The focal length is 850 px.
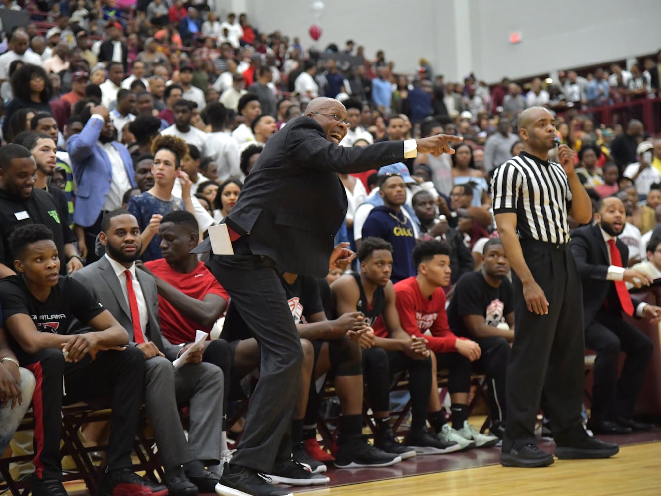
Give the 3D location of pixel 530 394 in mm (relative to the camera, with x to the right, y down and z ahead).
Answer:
(1113, 811, 4743)

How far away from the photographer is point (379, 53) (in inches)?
812

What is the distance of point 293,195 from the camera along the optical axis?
12.5 ft

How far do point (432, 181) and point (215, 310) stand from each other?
14.7ft

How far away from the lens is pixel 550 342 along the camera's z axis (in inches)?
187

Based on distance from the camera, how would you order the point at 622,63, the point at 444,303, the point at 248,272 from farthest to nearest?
1. the point at 622,63
2. the point at 444,303
3. the point at 248,272

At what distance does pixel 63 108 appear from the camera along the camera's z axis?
840cm

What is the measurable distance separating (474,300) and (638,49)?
16297 millimetres

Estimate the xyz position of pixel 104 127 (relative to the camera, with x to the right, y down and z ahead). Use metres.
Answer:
(-1.86, -0.99, 6.98)

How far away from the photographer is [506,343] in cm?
604

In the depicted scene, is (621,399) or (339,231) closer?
(621,399)

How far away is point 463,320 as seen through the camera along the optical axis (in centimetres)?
620

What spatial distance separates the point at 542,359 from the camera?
15.5 ft

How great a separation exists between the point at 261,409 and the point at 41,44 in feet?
29.1

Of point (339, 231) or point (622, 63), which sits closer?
point (339, 231)

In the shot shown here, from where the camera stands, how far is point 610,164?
11257 mm

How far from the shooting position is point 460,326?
20.8 ft

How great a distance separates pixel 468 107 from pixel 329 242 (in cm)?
1531

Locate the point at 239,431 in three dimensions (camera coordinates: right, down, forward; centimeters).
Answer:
(-60, 120, 558)

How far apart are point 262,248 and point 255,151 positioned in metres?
3.77

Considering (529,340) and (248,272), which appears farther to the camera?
(529,340)

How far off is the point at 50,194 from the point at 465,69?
18366mm

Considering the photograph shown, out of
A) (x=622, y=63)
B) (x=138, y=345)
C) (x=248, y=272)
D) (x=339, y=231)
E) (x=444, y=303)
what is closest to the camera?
(x=248, y=272)
